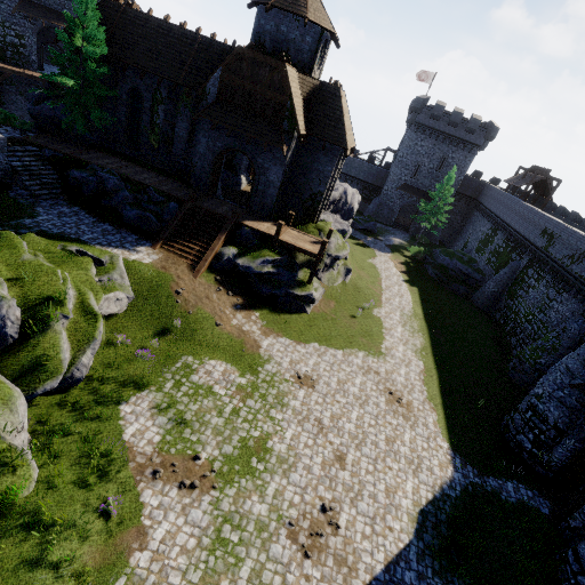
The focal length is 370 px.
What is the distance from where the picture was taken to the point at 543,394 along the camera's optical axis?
19.3 m

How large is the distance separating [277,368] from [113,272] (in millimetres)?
9310

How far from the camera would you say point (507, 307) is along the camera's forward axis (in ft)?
115

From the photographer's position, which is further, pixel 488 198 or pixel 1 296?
pixel 488 198

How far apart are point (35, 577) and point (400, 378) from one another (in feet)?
60.4

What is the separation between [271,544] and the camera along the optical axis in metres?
11.1

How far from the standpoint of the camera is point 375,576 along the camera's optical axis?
11251 millimetres

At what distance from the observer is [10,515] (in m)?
9.24

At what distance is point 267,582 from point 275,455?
4.43 meters

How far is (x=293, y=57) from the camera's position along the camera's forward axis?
25202 mm

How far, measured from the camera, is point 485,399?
23217 mm

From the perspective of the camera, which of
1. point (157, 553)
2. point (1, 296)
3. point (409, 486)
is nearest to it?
point (157, 553)

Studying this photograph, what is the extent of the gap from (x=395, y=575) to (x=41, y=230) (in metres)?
22.1

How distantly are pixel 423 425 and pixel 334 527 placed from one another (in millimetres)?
8390

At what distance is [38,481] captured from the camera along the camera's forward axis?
10.3 metres

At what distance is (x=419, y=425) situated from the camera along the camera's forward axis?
60.6ft

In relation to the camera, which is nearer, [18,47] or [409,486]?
[409,486]

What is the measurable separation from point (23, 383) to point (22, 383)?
0.03m

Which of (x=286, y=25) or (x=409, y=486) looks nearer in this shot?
(x=409, y=486)

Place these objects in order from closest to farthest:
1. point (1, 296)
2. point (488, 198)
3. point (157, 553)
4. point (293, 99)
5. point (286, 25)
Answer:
1. point (157, 553)
2. point (1, 296)
3. point (293, 99)
4. point (286, 25)
5. point (488, 198)

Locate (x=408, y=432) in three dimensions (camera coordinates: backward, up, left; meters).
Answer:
(-17.71, -7.00, -5.77)

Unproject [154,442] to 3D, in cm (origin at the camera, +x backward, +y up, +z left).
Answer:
(-1288, -548, 499)

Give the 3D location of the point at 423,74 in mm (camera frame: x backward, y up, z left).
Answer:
(-56145, 31615, -19185)
